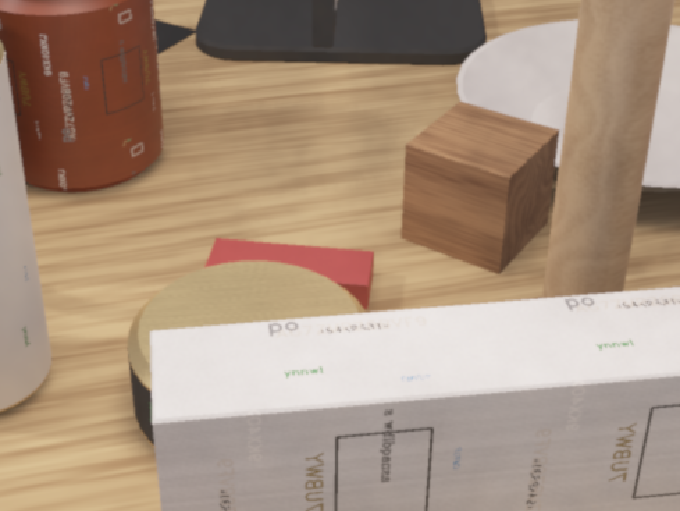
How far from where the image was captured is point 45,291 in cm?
47.1

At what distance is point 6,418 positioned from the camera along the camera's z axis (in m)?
0.41

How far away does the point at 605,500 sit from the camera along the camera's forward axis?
0.33 m

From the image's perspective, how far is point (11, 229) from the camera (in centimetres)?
37.7

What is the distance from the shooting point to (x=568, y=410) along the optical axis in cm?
30.5

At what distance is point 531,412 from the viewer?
304mm

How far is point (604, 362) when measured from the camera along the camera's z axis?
307 millimetres

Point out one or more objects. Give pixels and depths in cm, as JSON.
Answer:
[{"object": "box", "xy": [481, 451], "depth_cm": 30.9}, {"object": "jar", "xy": [74, 46], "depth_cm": 48.7}]

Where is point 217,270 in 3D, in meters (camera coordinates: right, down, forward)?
(-0.045, 0.006, 0.425)

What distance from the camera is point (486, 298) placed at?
0.47 m

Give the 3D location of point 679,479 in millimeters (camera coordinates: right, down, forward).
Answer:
(94, 62, 327)
